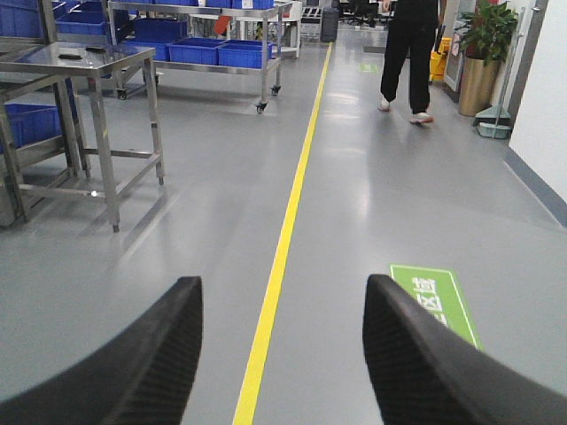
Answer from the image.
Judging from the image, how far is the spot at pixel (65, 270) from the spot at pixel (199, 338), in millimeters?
Estimated: 1957 millimeters.
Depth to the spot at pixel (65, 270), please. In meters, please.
Approximately 1.839 meters.
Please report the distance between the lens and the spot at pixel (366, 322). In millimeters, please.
The camera is 118 millimeters from the spot at pixel (366, 322).
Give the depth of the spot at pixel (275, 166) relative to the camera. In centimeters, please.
About 296.7 centimeters.
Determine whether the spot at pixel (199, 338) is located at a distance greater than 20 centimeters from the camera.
no
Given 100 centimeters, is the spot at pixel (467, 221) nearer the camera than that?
no
